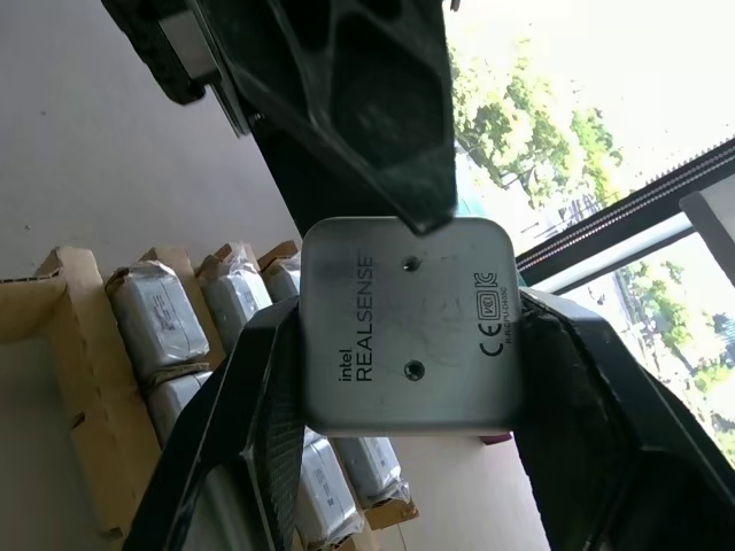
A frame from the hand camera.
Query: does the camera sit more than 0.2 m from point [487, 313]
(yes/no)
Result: No
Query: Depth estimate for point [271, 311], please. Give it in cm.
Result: 8.6 cm
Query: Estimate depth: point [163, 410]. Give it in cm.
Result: 17.8 cm
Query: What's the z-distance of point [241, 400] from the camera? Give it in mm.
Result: 63 mm
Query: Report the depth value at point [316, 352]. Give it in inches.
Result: 3.3 in
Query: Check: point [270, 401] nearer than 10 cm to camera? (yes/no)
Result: Yes
